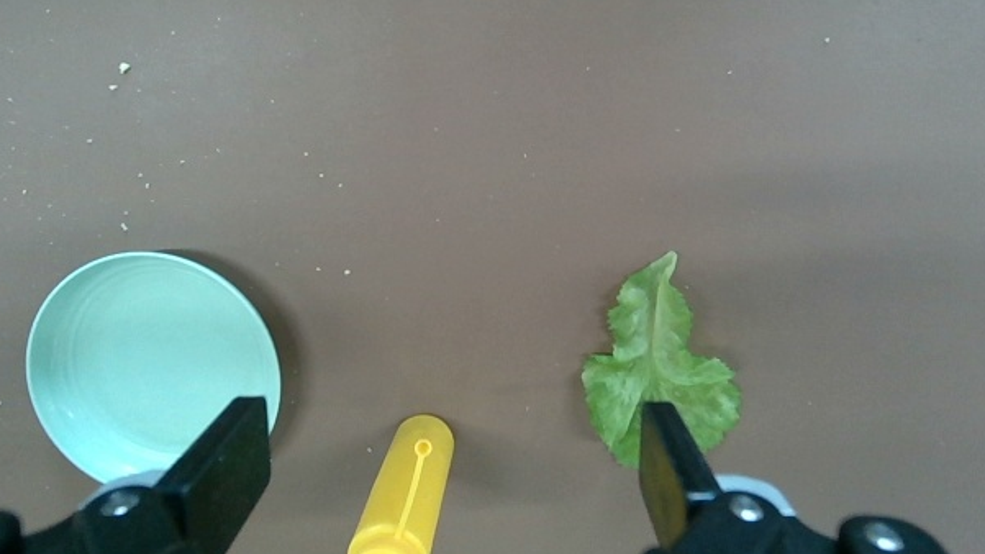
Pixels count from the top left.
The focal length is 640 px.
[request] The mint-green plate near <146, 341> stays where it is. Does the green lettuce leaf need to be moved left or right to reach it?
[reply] left
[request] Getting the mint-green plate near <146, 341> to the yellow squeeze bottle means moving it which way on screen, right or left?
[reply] right
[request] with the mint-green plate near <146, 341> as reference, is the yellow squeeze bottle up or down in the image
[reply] down
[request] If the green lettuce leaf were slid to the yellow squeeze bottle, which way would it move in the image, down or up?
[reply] down
